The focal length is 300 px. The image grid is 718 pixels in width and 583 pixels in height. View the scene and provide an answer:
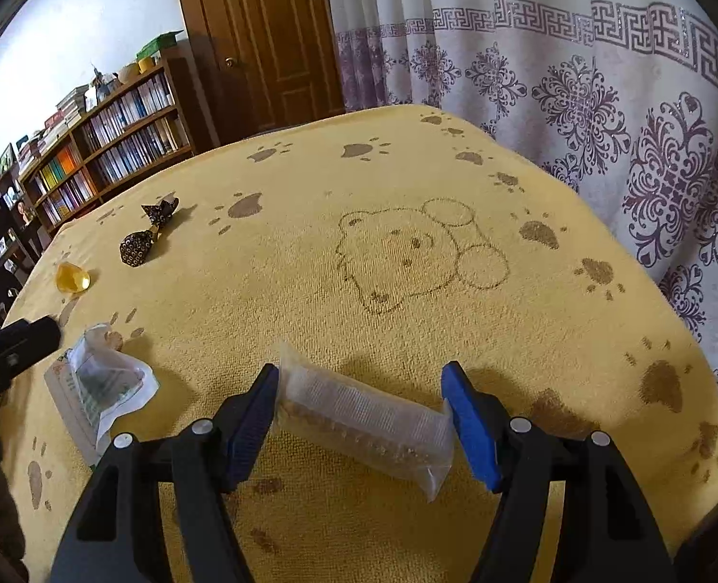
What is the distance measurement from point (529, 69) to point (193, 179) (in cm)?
49.5

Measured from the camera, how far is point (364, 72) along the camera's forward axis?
1023 millimetres

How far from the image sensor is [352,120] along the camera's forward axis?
0.393 meters

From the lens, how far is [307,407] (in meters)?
0.100

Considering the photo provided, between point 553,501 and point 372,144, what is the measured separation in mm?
360

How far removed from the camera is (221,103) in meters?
1.302

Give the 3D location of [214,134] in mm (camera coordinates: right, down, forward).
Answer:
(-856, -923, 1405)

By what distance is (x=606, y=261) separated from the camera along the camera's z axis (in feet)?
0.487

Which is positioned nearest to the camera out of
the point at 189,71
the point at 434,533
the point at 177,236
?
the point at 434,533

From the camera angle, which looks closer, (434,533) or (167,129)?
(434,533)

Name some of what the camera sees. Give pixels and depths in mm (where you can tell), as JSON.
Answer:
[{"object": "clear wafer packet", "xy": [364, 418]}, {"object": "yellow-covered bench", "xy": [412, 166], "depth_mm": 266}]

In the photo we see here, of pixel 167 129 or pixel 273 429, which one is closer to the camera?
pixel 273 429

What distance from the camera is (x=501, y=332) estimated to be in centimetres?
13.7

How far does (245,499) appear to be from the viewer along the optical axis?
9.8 centimetres

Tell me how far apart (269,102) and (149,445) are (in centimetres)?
176.8

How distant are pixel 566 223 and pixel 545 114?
0.268m

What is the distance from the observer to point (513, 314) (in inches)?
5.62

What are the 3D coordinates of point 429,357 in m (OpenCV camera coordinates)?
(0.034, 0.031, 0.136)
